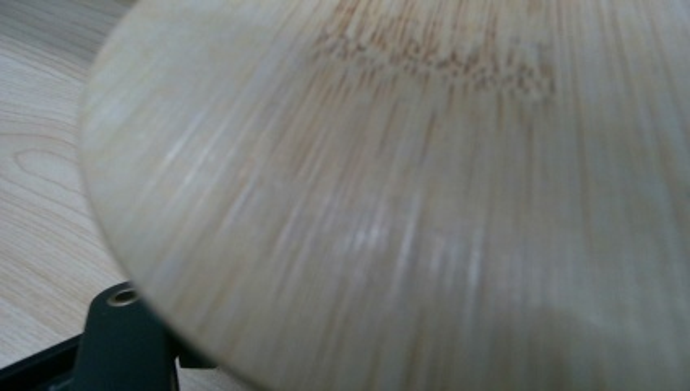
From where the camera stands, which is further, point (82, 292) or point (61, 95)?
point (61, 95)

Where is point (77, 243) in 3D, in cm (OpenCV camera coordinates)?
(-9.8, 1.8, 12.9)

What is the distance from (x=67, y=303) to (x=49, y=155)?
0.07 metres

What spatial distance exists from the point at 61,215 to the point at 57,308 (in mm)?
38

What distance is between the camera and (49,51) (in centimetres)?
19.2

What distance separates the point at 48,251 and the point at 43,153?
0.05 meters

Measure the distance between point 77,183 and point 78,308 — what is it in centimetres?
5.4

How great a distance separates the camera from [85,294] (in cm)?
12.0

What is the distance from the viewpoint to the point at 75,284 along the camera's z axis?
121 mm

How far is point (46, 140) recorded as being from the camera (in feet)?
0.51

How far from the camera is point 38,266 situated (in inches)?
4.90

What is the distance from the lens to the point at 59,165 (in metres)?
0.15

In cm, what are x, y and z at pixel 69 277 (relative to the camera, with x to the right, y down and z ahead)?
(-9.6, 2.9, 12.2)

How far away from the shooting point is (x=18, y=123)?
162mm

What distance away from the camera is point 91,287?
0.396 feet

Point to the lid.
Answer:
(391, 188)
